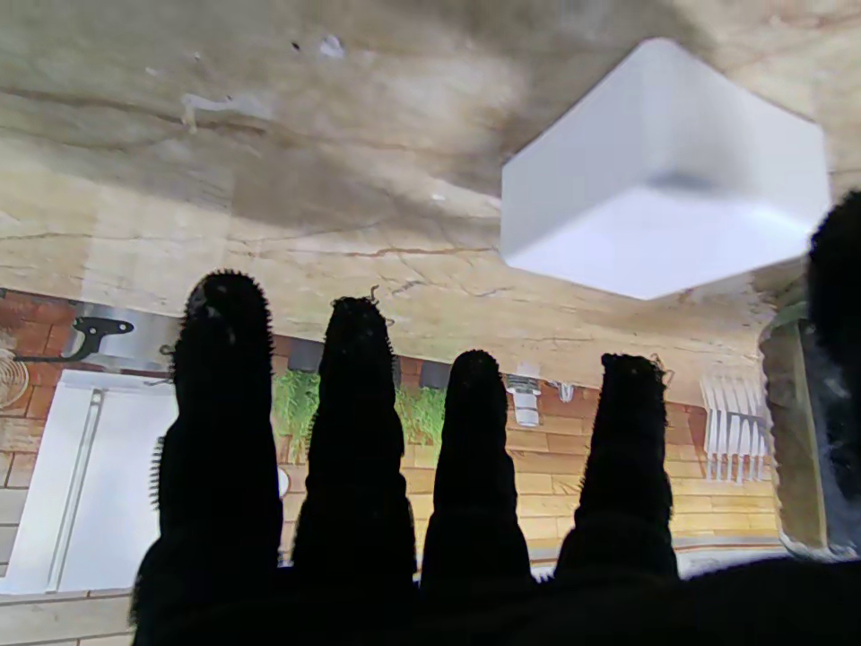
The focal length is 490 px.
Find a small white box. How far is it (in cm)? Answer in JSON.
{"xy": [666, 189], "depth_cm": 9.6}
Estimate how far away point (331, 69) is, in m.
0.111
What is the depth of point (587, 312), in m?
0.290
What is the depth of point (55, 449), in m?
0.426
